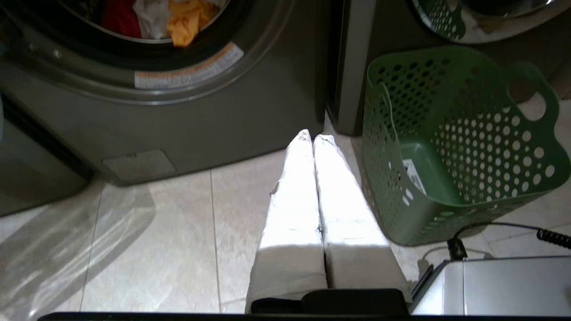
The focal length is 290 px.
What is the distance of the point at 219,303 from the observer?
2.201ft

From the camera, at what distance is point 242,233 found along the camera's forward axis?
76.0 centimetres

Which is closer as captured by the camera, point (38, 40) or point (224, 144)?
point (38, 40)

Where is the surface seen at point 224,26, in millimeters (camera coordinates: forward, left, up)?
(598, 128, 282)

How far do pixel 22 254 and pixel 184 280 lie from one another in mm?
460

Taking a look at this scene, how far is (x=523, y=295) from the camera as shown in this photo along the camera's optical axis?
0.416 meters

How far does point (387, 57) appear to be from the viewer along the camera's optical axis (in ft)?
2.134

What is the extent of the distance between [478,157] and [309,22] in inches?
19.39

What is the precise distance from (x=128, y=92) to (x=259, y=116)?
300mm

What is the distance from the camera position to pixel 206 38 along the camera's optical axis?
62.9cm

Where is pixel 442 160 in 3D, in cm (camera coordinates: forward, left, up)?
(80.2, -43.3, 0.6)

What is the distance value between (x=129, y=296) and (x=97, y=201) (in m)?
0.309

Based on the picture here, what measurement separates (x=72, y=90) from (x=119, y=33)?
6.40 inches

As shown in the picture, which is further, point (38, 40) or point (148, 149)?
point (148, 149)

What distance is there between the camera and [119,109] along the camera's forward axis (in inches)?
24.59

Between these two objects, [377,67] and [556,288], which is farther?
[377,67]

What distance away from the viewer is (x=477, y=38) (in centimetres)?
64.9

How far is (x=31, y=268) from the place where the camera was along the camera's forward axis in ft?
2.443

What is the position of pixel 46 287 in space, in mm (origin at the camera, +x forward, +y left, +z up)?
(715, 596, -311)

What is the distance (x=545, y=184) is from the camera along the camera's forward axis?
50.4 cm

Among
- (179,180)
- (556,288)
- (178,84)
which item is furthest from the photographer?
(179,180)

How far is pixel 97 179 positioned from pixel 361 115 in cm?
80.8

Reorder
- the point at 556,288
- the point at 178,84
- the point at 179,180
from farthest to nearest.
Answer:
the point at 179,180
the point at 178,84
the point at 556,288
